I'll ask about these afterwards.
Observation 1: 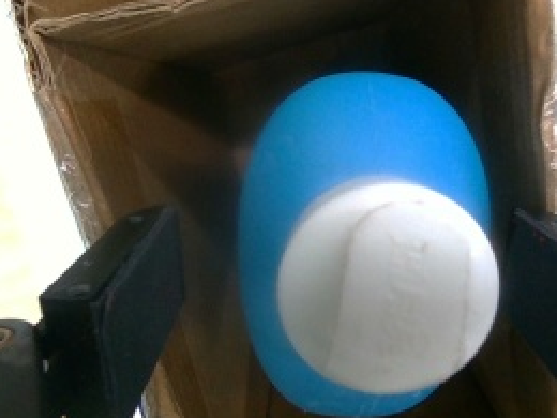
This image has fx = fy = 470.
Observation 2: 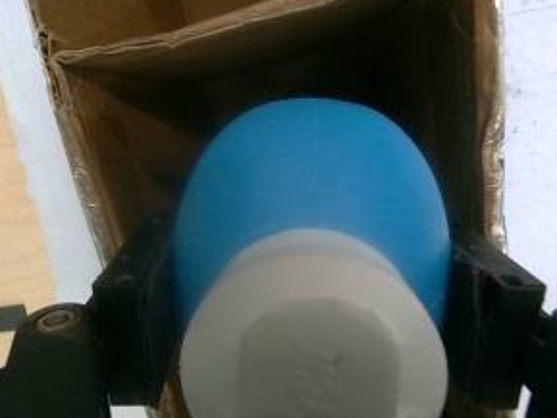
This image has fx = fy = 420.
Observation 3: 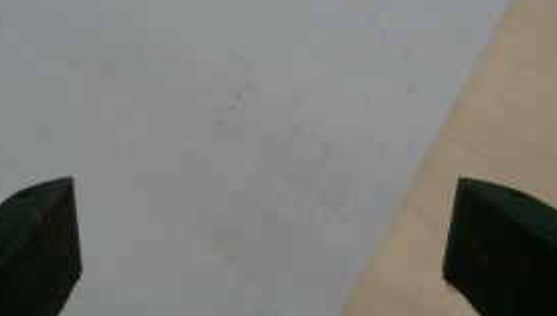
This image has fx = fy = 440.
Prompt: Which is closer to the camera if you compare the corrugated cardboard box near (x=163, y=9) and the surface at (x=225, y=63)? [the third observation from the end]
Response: the corrugated cardboard box near (x=163, y=9)

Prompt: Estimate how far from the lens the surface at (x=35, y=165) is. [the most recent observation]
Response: ~271 mm

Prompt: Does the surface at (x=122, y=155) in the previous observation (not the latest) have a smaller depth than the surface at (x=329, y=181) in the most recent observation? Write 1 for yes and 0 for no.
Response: 1

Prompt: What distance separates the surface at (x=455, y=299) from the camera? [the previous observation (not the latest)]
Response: ~82 mm

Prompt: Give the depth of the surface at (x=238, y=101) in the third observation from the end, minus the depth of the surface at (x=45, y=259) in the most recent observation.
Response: 179 mm

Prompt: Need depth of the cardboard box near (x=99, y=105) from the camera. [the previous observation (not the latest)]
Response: ~113 mm

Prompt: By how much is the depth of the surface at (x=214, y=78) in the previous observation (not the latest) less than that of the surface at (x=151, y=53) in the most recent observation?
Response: 66 mm

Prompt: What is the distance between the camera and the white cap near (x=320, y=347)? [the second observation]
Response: ~56 mm

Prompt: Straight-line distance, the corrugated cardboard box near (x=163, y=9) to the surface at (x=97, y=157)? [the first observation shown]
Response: ~37 mm

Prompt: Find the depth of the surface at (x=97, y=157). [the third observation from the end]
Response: ~106 mm

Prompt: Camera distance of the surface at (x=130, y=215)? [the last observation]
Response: ~265 mm

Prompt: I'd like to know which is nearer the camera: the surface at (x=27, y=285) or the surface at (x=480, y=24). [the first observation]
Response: the surface at (x=480, y=24)

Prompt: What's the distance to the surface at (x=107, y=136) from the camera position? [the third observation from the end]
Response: ~114 mm

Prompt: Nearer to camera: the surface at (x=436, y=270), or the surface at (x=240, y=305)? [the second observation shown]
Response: the surface at (x=240, y=305)

